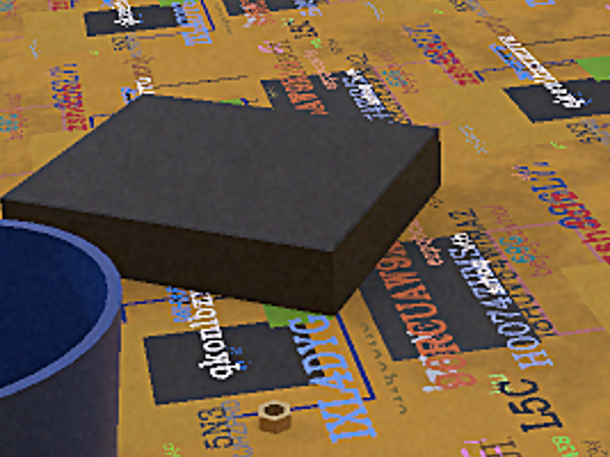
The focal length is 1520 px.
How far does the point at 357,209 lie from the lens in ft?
1.75

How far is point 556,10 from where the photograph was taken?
79.4 cm

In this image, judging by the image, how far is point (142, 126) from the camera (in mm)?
611

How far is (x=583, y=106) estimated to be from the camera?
676mm

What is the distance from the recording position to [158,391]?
1.580ft

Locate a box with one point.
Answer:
(238, 197)

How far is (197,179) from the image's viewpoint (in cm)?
56.2
